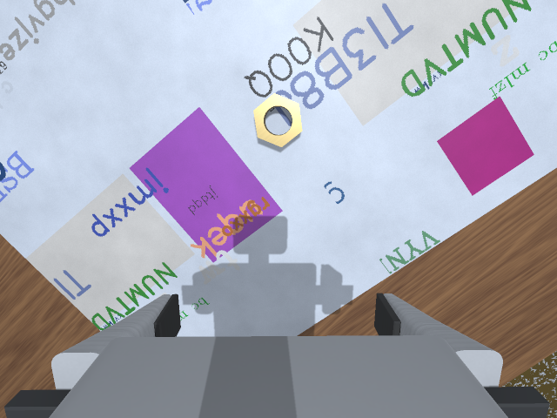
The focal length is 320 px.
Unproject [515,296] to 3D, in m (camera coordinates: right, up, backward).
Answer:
(0.202, -0.074, -0.271)

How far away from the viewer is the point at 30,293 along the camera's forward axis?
0.285 m

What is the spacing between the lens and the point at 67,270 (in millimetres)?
277

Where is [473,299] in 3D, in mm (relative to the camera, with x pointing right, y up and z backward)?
(167, -77, -272)

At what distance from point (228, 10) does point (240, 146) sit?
0.305 ft

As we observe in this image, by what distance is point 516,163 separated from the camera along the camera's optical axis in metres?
0.242

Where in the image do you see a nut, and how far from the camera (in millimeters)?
(265, 108), 221 millimeters

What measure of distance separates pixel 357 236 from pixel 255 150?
10.8cm

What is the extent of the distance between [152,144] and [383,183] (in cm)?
18.2

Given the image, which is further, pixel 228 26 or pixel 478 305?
pixel 478 305

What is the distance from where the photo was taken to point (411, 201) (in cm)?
25.2

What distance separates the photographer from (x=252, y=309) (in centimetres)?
28.1

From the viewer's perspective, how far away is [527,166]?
0.242m

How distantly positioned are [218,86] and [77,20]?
108mm

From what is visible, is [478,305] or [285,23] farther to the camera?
[478,305]

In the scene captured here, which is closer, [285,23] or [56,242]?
[285,23]

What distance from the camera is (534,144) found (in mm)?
238

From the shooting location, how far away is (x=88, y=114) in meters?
0.242
